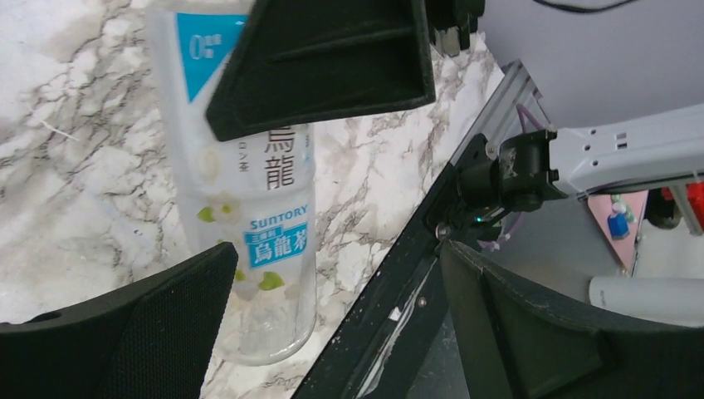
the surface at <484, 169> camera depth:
0.484 m
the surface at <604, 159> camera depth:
0.362 m
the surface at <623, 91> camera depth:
0.606 m
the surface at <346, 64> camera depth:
0.119 m
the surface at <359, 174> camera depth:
0.432 m
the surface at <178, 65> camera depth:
0.121 m
